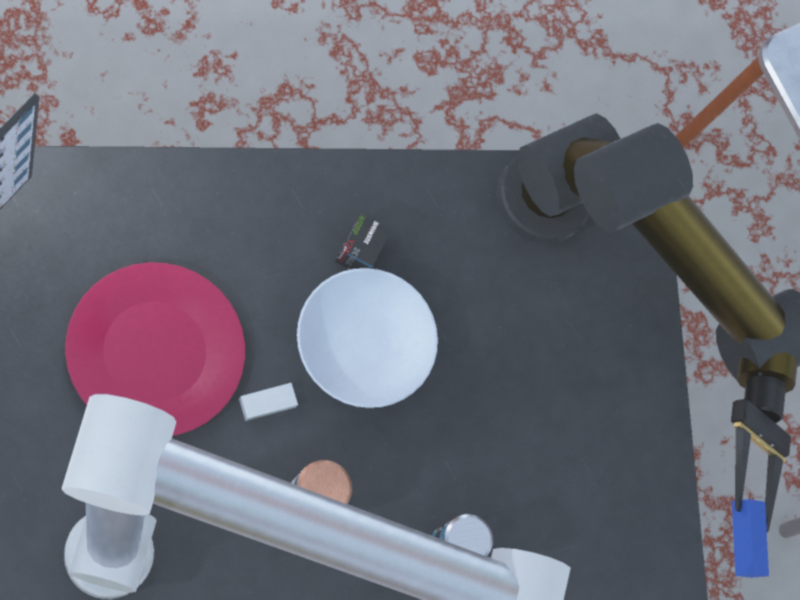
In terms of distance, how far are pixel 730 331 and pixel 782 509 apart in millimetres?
871

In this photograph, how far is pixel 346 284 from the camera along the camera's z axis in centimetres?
279.8

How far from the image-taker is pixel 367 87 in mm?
3609

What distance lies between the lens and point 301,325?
108.54 inches

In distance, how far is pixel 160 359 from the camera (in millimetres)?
2741

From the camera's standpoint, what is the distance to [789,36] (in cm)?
328.9

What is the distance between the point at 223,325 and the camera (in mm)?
2761

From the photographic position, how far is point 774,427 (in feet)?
9.201

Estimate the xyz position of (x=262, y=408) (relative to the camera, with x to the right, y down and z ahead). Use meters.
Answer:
(-0.189, 0.149, 2.739)

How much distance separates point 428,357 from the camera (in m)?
2.785

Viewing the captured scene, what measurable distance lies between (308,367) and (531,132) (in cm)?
106.0

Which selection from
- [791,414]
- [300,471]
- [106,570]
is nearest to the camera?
[106,570]

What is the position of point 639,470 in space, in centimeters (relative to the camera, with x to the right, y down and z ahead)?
(34.3, 24.4, 284.9)

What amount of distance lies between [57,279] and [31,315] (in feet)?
0.204

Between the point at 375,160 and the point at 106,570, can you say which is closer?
the point at 106,570

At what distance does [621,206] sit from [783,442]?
0.490 metres

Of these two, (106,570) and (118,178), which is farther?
(118,178)
